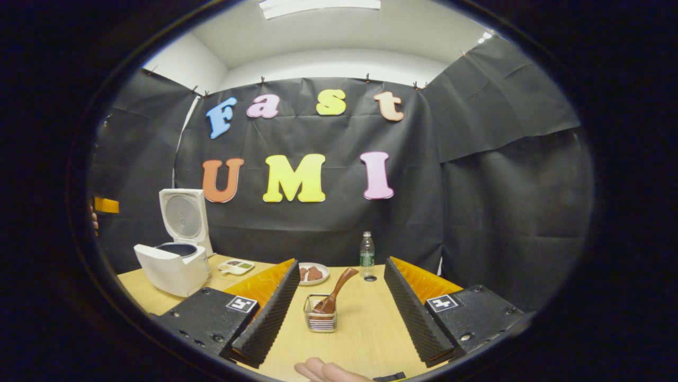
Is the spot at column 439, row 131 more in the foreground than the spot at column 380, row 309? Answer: nope
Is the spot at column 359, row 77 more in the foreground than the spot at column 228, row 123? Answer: nope
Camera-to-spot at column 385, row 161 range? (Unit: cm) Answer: 94.0 centimetres or so.
